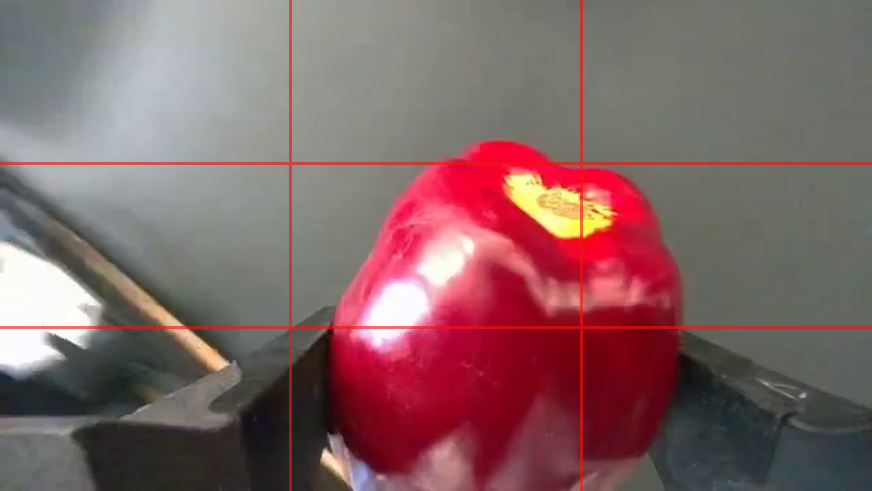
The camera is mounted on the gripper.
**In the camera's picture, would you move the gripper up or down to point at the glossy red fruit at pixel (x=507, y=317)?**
Up

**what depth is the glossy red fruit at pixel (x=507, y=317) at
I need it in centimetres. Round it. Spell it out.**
Six centimetres

